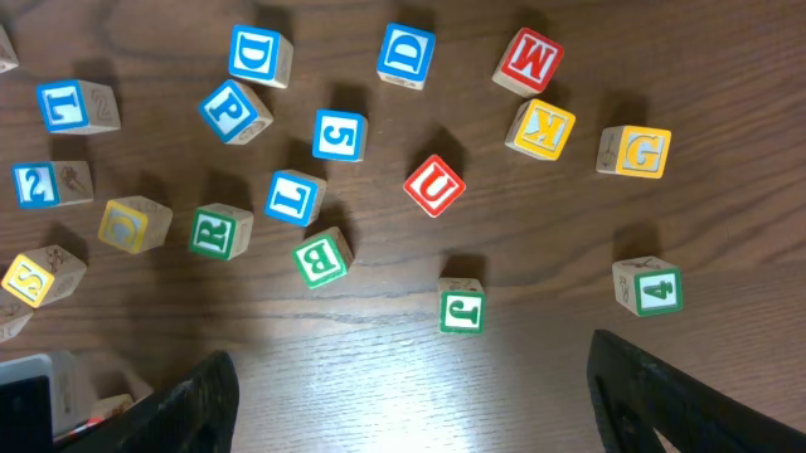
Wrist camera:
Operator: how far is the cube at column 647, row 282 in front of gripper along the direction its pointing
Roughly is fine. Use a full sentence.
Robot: The cube at column 647, row 282 lies ahead of the gripper tips, along the gripper axis, by 16 cm.
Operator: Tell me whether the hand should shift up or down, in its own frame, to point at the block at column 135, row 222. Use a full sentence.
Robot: In the gripper's own frame, the vertical direction toward the block at column 135, row 222 is down.
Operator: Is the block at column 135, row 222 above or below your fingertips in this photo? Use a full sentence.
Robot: In the photo, the block at column 135, row 222 is above the fingertips.
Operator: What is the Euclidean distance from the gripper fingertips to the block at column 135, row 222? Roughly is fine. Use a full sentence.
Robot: The block at column 135, row 222 sits 26 cm from the gripper's fingertips.
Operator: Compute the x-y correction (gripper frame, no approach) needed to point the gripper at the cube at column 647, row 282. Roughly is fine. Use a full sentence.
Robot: In gripper coordinates, pointing the fingers straight at the cube at column 647, row 282 calls for a shift of 16 cm right and 7 cm down.
